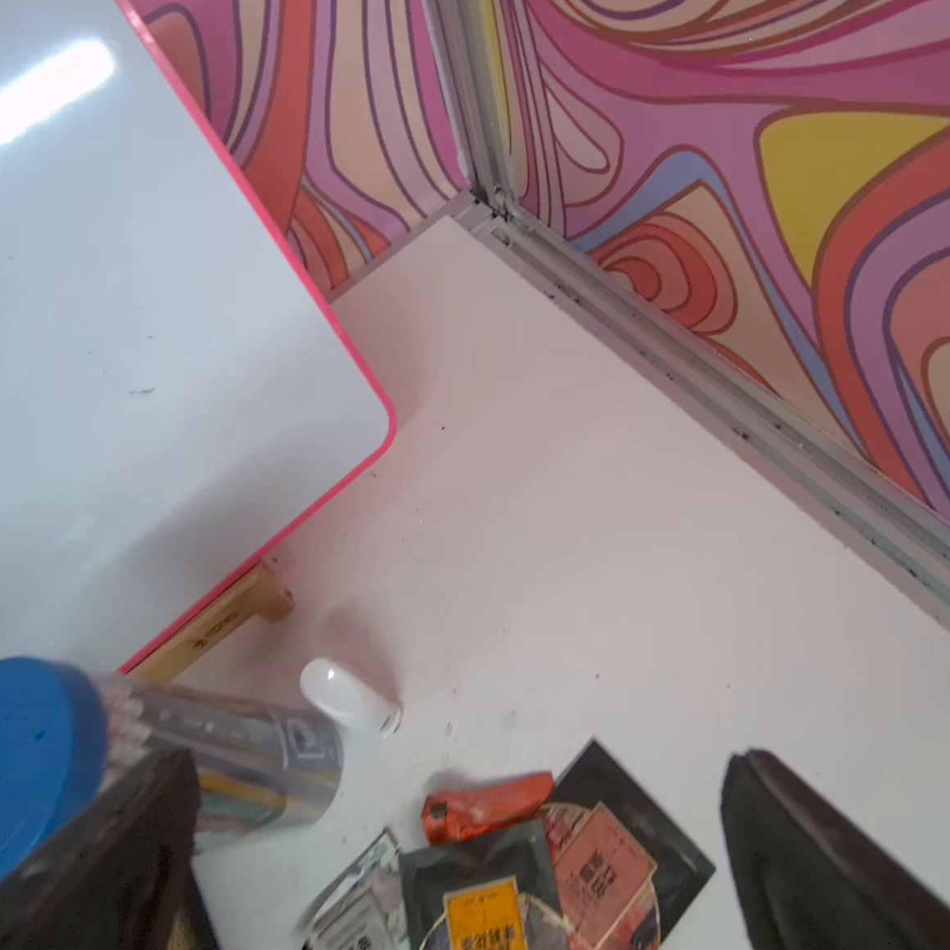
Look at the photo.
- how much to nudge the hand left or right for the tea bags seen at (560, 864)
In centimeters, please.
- Close to 4.6 cm to the right.
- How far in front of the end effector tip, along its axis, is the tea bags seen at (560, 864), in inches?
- About 4.6 in along the axis.
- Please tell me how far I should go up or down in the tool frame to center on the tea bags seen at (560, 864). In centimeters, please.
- Move the gripper 22.3 cm down.
